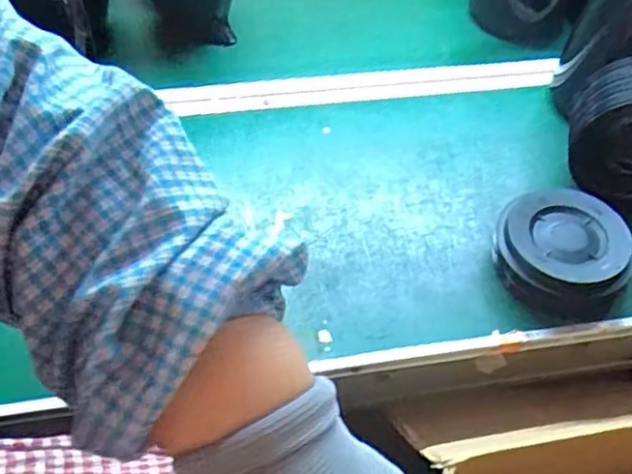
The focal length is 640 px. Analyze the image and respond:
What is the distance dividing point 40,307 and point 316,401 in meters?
0.103

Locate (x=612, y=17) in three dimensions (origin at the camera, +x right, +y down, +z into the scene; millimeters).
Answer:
(319, -236, 695)

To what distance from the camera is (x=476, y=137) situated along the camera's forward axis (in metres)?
0.728

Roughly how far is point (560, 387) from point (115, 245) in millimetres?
650

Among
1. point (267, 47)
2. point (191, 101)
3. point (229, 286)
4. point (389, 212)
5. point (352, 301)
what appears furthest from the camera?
point (267, 47)

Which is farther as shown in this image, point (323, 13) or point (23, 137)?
point (323, 13)

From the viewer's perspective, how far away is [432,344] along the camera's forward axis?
0.562m

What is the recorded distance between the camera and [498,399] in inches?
29.02

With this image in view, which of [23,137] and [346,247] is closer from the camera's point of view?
[23,137]

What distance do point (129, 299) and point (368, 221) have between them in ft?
1.506

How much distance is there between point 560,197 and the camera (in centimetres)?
60.8

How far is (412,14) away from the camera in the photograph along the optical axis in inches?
35.28

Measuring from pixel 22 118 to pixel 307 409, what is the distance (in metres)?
0.146

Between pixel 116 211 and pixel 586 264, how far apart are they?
18.46 inches

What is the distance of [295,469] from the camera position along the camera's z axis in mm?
214

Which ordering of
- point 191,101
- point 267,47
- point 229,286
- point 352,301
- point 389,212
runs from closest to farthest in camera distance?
point 229,286
point 352,301
point 389,212
point 191,101
point 267,47

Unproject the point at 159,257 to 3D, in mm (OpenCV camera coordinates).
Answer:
(-53, 7, 219)

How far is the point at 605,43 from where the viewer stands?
711 millimetres

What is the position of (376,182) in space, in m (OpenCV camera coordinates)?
(0.064, -0.058, 0.678)

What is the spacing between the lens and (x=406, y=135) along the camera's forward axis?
720mm

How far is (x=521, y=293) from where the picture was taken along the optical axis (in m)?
0.600

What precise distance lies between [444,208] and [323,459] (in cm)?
47.1
